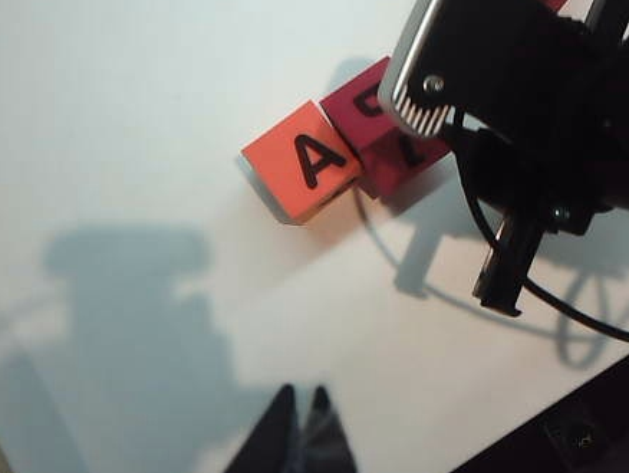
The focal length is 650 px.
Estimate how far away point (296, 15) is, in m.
0.444
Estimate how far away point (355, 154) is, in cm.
37.8
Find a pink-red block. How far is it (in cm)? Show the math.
Position in the image: (392, 157)
Edges: (349, 82), (412, 177)
Size in pixels = √((412 - 349)² + (177 - 82)²) = 114 px
Physical size ≈ 6.7 cm
Depth = focal length · physical size / size in pixels = 650 · 6.7 / 114 = 38.2 cm
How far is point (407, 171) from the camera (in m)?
0.379
